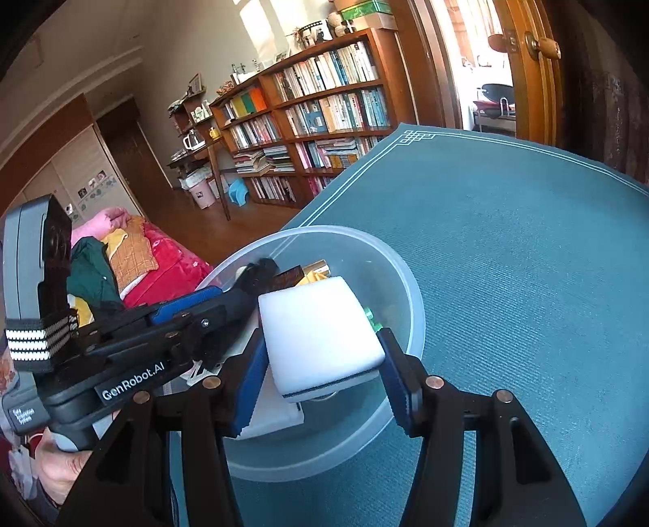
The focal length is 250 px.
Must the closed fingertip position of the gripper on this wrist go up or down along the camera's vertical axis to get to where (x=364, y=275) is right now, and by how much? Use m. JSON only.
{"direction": "up", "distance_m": 0.032}

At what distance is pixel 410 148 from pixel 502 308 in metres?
0.343

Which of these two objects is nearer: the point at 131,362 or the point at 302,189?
the point at 131,362

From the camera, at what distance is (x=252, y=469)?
0.107 metres

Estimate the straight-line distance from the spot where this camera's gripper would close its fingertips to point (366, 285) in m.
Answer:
0.096

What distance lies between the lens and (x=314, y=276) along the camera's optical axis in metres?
0.213

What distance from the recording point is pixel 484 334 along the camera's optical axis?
147 mm

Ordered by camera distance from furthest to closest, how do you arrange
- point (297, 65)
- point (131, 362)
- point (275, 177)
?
point (275, 177) > point (297, 65) > point (131, 362)

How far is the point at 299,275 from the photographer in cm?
22.1

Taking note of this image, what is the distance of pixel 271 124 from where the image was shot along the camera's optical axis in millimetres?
1498

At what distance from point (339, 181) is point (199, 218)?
264.1 centimetres

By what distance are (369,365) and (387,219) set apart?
0.209 m

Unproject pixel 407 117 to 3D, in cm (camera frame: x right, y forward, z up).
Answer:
(41.6, 97.5, 73.0)

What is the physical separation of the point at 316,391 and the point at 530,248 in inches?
8.97

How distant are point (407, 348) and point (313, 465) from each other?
8.4 centimetres

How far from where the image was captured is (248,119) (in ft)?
5.145

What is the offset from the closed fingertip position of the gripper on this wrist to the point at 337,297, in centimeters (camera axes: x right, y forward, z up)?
(0.7, -1.2, 2.4)

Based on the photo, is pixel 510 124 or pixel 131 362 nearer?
pixel 131 362

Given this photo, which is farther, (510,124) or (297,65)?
(510,124)

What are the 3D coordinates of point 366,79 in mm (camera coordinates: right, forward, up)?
(218, 908, 903)

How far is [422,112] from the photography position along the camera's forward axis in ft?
3.256

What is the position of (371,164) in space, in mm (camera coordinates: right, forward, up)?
(85, 383, 176)

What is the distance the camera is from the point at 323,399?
0.158 m

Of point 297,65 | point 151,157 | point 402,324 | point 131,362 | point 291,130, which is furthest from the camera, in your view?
point 151,157

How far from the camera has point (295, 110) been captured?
129.6 centimetres

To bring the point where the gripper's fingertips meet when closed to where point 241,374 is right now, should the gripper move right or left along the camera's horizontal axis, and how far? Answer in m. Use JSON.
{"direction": "left", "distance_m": 0.029}

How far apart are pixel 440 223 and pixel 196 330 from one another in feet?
0.790
